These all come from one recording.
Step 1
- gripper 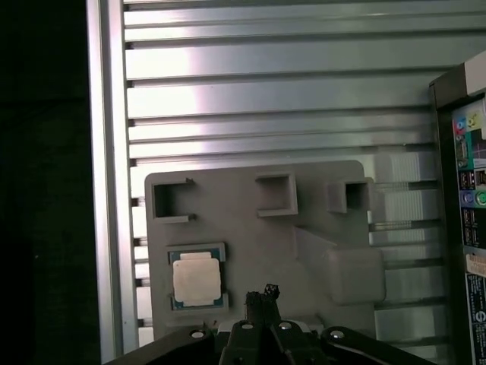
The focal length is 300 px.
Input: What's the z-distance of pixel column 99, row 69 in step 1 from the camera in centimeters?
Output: 30.2 cm
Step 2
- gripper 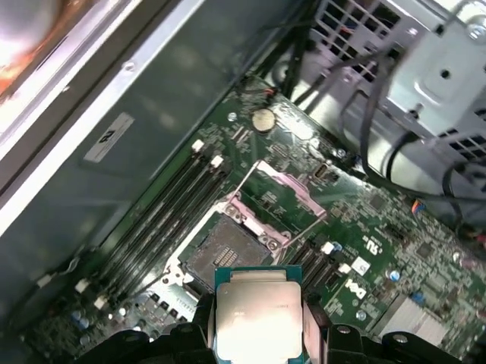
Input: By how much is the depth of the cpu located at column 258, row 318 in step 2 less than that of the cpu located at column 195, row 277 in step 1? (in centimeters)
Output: 12.8 cm
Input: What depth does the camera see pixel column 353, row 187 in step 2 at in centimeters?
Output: 26.4 cm
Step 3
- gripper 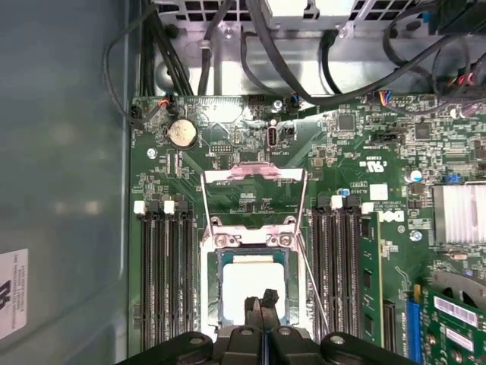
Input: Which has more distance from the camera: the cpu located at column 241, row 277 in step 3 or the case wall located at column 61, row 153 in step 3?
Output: the cpu
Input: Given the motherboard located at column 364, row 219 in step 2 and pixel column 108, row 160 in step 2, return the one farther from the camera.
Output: the motherboard located at column 364, row 219 in step 2
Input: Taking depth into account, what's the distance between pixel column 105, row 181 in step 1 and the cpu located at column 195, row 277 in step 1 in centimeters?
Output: 13.1 cm
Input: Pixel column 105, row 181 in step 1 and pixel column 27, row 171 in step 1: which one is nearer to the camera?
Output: pixel column 105, row 181 in step 1
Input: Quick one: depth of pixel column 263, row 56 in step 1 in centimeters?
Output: 30.6 cm
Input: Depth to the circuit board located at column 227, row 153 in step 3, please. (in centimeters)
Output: 22.6 cm
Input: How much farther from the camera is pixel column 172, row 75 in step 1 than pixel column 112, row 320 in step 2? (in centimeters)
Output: 4.9 cm
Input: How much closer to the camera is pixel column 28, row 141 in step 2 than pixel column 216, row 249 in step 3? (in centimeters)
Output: 10.8 cm
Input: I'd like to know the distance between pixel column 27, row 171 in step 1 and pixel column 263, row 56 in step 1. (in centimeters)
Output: 115.8 cm
